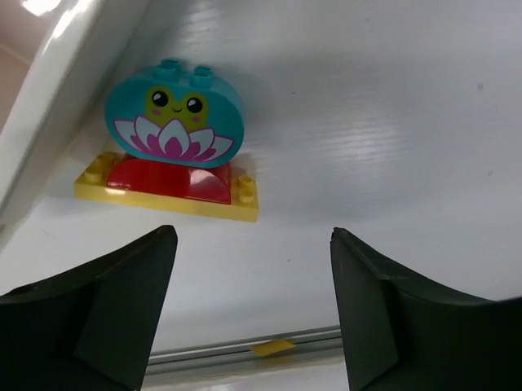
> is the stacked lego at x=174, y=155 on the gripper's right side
no
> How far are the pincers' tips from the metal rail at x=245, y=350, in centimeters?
roughly 19.0 cm
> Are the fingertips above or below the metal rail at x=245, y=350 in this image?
above
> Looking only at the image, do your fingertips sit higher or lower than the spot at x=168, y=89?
lower
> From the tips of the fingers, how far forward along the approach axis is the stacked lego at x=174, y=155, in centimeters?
roughly 3.2 cm
